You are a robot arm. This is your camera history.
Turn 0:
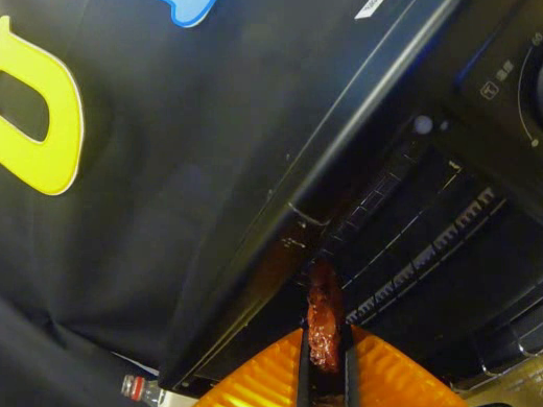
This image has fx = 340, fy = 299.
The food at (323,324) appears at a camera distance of four inches.
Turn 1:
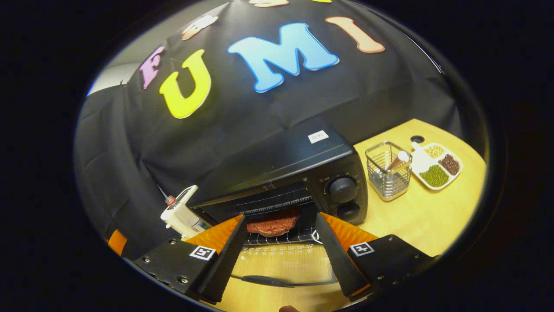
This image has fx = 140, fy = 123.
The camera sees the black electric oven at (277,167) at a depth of seven inches.
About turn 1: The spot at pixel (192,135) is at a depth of twenty-two inches.
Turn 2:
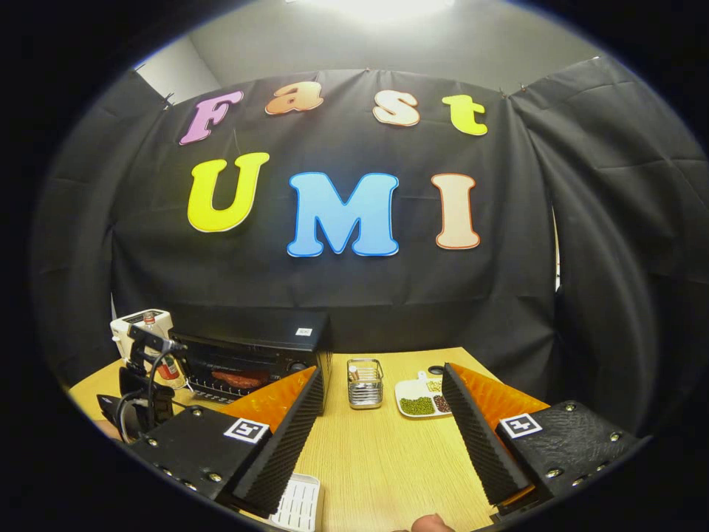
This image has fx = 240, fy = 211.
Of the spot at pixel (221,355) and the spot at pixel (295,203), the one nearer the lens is the spot at pixel (221,355).
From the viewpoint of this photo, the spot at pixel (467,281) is twenty-seven inches away.
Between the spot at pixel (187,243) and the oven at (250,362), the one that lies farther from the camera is the spot at pixel (187,243).
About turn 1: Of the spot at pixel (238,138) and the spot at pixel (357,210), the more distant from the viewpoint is the spot at pixel (238,138).
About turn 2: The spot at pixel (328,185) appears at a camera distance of twenty-eight inches.
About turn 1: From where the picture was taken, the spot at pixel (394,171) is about seven inches away.
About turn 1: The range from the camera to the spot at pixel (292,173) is six inches.
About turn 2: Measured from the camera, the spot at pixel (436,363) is twenty-three inches away.
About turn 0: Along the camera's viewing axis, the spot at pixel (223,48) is fifteen inches out.
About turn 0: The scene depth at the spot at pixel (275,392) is three inches.
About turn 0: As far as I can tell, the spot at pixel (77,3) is fourteen inches from the camera.
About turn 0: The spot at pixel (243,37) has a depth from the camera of fifteen inches.
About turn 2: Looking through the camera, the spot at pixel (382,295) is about twenty-eight inches away.
